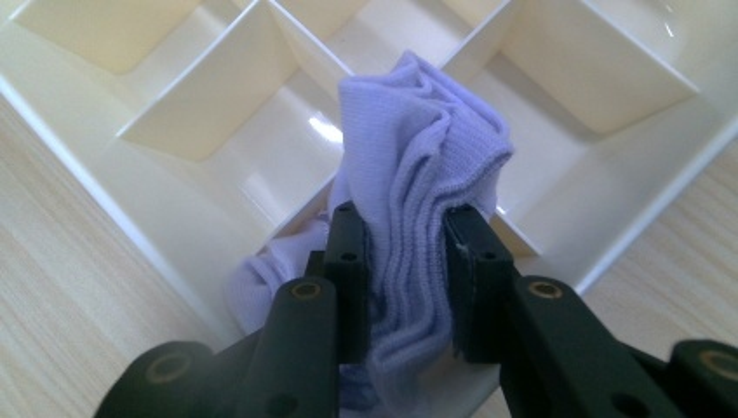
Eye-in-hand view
Tell me the distance between the cloth at (423, 157) and the tray at (174, 129). Answer: 0.093 m.
Measure the straight-line distance from point (462, 164) to point (423, 42). Answer: 0.090 m.
How far is it from point (242, 255) over to point (589, 93)? Answer: 0.133 m.
What's the depth to the tray at (174, 129)? Answer: 0.132 m.
How far off is point (383, 356) from whoever took this picture? Answer: 0.087 m.
What distance is point (114, 366) from the camera at? Answer: 0.160 m.
depth of point (425, 270) Answer: 0.090 m.
depth check: point (589, 93) vs the cloth at (423, 157), which is farther Answer: Point (589, 93).
